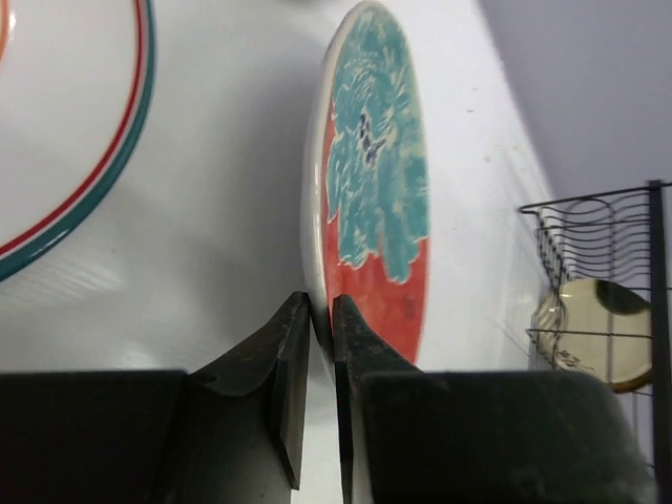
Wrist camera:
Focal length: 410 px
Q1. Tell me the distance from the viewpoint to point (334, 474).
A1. It's roughly 24.1 cm from the lens.

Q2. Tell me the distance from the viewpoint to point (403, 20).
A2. It's roughly 33.6 cm from the lens.

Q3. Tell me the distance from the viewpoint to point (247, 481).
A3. It's roughly 6.3 cm from the lens.

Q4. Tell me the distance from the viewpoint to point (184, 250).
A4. It's roughly 17.6 cm from the lens.

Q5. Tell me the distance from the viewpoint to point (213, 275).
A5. It's roughly 18.6 cm from the lens.

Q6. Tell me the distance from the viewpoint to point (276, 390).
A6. It's roughly 7.5 cm from the lens.

